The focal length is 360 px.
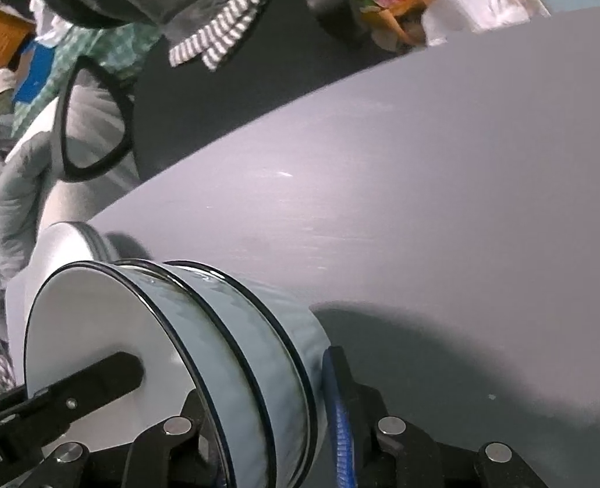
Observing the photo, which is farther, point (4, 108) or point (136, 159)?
point (4, 108)

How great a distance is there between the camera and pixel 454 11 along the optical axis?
47.4 centimetres

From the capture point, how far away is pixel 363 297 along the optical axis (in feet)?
0.634

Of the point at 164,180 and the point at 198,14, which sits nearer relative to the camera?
the point at 164,180

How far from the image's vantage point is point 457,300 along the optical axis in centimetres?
16.9

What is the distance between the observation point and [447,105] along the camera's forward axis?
17.5 centimetres

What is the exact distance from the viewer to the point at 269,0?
506 millimetres

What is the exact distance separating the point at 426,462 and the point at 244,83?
22.21 inches

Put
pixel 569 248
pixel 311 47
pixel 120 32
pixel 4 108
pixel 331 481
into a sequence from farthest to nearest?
1. pixel 4 108
2. pixel 120 32
3. pixel 311 47
4. pixel 331 481
5. pixel 569 248

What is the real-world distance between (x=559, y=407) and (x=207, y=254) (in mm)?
245

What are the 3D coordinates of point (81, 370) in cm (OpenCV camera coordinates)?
(-9.0, 5.1, 11.9)

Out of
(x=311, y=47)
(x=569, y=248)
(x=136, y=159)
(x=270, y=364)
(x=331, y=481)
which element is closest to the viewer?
(x=270, y=364)

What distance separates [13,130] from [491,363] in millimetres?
2020

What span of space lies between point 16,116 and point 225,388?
6.586 feet

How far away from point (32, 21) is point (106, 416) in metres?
2.243

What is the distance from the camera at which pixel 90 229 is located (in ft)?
0.854

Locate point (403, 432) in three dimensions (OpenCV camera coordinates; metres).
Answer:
(0.026, 0.045, 0.075)

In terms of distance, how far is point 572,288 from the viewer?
14.1cm

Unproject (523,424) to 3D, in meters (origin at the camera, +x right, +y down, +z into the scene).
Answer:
(0.122, 0.094, 0.145)

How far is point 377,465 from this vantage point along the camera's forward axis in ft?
0.226

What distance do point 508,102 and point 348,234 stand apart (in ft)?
0.395

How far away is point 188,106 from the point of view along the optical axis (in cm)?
57.6

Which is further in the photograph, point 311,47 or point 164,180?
point 311,47
